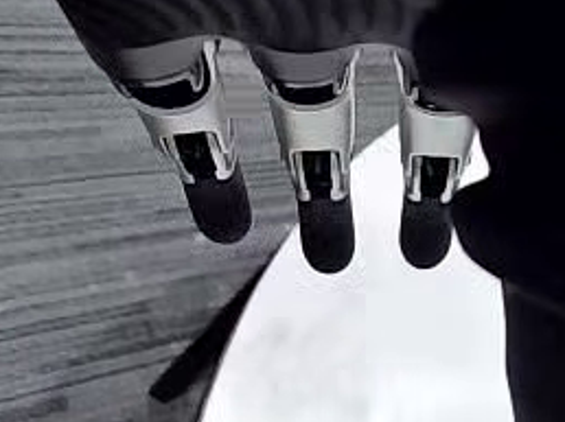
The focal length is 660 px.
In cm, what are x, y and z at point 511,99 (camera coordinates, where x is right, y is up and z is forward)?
(2.1, 1.1, 6.3)

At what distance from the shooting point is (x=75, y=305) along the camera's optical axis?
0.692 metres

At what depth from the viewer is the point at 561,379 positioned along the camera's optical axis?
0.062 m

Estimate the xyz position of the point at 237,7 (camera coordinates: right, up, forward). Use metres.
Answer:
(-0.004, 0.025, 0.094)

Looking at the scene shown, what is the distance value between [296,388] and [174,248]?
1.485ft

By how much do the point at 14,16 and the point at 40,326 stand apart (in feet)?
1.053

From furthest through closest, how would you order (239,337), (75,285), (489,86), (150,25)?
1. (75,285)
2. (239,337)
3. (150,25)
4. (489,86)

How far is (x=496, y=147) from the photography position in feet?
0.217

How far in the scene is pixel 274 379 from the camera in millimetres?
305

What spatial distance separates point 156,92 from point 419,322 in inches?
9.19

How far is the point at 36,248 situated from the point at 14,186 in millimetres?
63

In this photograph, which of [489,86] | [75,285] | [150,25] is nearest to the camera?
[489,86]

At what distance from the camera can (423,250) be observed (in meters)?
0.192

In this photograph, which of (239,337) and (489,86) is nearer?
(489,86)

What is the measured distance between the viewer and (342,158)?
0.188 meters

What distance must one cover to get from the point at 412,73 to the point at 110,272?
24.96 inches

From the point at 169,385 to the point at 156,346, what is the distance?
0.041m

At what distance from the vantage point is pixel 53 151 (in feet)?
2.469

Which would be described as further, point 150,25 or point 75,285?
point 75,285

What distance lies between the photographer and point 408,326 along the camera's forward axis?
0.339 meters

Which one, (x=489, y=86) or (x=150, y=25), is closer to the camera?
(x=489, y=86)

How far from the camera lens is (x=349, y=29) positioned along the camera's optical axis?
3.61 inches

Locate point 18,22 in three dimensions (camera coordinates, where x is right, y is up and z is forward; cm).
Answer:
(-24.8, 17.6, 80.0)
